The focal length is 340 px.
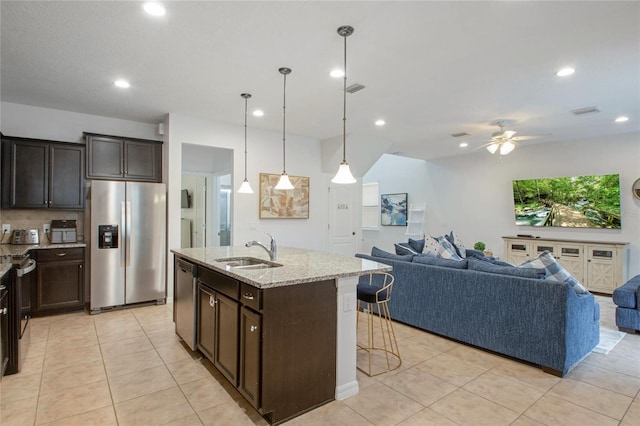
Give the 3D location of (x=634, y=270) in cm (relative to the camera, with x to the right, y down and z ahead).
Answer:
(528, 96, 570)

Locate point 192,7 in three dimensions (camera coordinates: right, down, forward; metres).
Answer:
(-0.89, -1.44, 2.38)

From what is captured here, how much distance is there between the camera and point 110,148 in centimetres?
470

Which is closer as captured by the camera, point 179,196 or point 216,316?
point 216,316

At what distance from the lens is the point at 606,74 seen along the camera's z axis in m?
3.43

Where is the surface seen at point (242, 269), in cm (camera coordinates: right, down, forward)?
(-58, 43, 255)

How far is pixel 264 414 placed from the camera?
2.10 meters

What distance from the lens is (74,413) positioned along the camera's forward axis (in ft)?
7.37

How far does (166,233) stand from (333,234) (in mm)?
3092

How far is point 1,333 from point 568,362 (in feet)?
14.6

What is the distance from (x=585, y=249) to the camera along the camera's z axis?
229 inches

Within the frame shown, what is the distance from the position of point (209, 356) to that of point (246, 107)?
3.13 m

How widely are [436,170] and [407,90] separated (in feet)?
15.9

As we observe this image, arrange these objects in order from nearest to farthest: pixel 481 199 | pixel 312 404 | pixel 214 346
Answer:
pixel 312 404
pixel 214 346
pixel 481 199

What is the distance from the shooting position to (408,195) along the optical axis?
29.3 feet

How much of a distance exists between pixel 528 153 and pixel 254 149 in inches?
214

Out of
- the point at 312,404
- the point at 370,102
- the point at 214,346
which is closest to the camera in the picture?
the point at 312,404

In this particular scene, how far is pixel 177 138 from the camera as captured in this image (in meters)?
4.92

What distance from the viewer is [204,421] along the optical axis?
2.16m

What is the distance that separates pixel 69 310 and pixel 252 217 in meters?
2.75

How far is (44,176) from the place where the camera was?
4.34 metres

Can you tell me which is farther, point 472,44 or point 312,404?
point 472,44

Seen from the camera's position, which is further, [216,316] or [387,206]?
[387,206]
